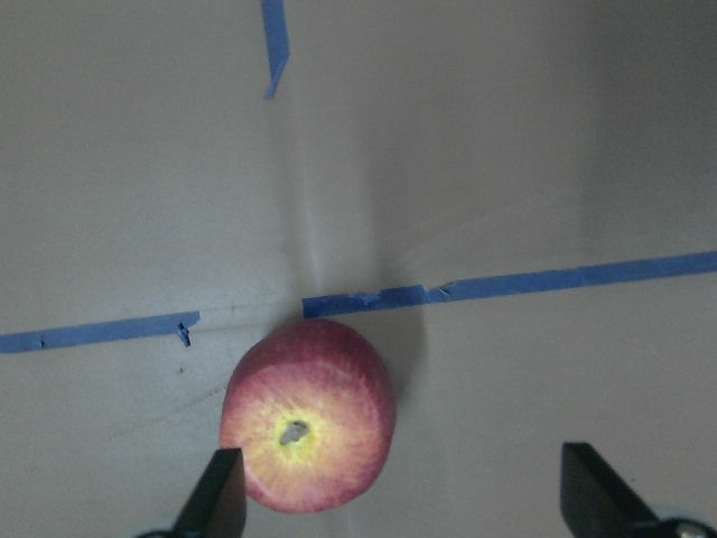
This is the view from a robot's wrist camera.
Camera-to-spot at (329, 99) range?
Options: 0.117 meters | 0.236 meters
0.236 meters
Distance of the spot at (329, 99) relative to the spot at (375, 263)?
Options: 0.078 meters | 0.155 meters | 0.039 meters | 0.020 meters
0.078 meters
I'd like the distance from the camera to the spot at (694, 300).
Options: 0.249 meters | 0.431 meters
0.249 meters
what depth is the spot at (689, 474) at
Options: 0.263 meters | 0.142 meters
0.263 meters
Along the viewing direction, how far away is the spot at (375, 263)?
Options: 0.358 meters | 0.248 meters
0.248 meters
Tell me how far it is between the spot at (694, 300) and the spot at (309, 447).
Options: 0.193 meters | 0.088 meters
0.193 meters
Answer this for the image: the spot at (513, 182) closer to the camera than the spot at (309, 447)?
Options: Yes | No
No
